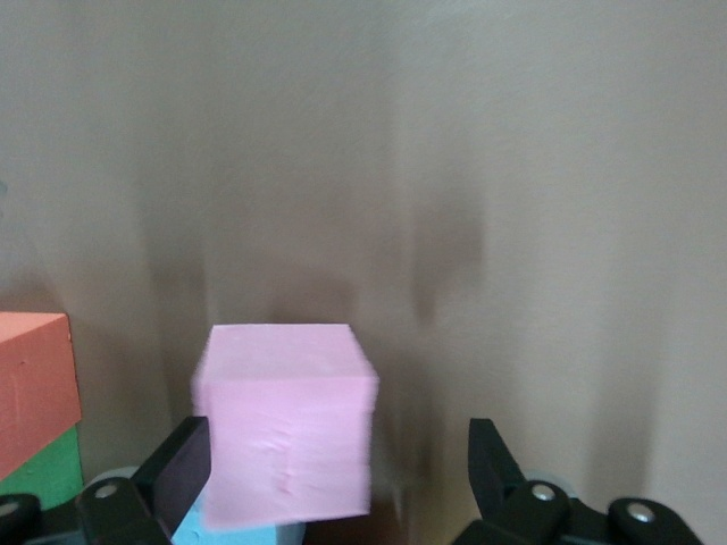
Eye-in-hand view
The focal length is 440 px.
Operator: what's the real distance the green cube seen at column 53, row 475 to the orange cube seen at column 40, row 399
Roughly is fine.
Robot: around 46 mm
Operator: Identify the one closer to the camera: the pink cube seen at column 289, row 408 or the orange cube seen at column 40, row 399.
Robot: the pink cube
